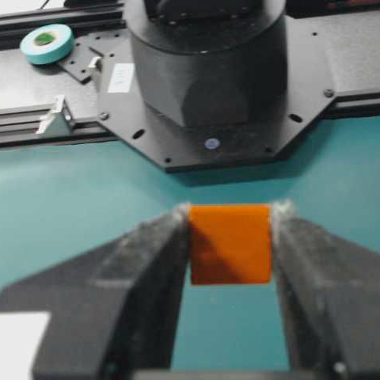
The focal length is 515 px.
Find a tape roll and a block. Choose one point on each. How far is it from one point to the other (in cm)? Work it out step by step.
Tape roll: at (47, 41), depth ~ 54.5 cm
Block: at (230, 243), depth ~ 15.6 cm
Difference in the image plane ~ 26.5 cm
Depth difference = 54.5 - 15.6 = 38.9 cm
Straight-line distance = sqrt(difference in the image plane**2 + depth difference**2) = sqrt(26.5**2 + 38.9**2) = 47.1 cm
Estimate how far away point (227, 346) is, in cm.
33.4
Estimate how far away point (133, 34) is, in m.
0.391
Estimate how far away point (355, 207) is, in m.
0.393
